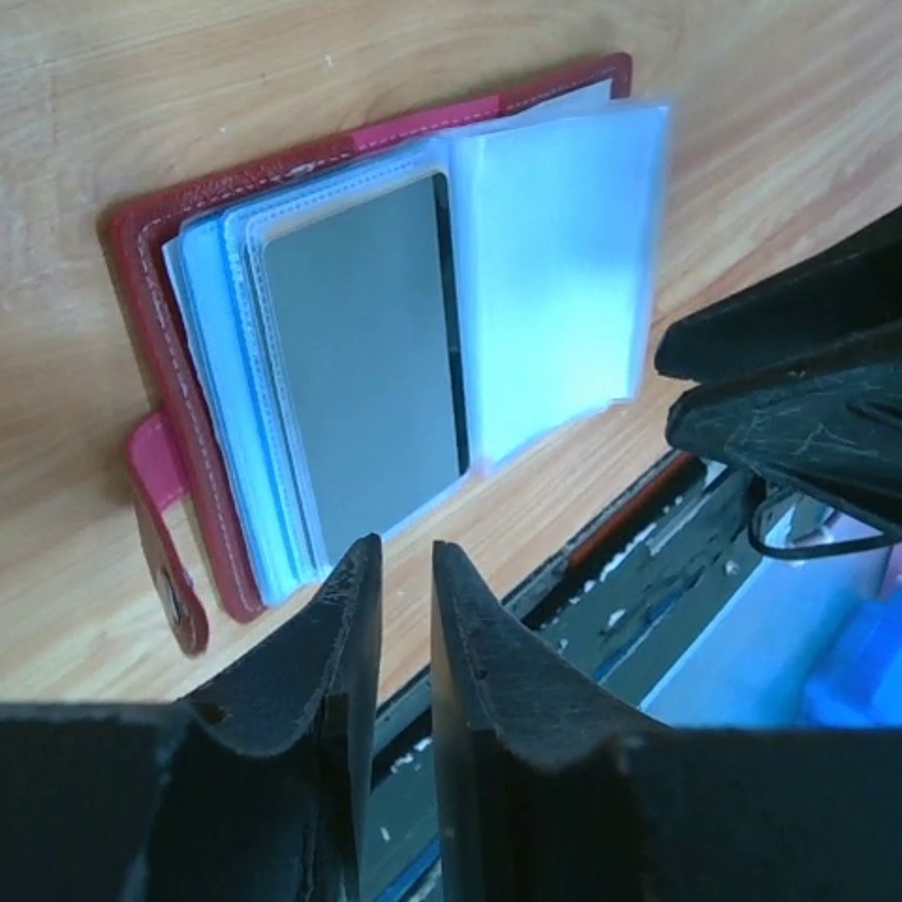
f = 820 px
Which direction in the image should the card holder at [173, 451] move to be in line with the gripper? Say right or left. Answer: right
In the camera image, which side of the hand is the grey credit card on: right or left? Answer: left
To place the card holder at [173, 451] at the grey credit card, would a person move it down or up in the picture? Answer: up
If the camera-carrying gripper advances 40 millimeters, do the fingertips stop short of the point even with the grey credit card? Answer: yes
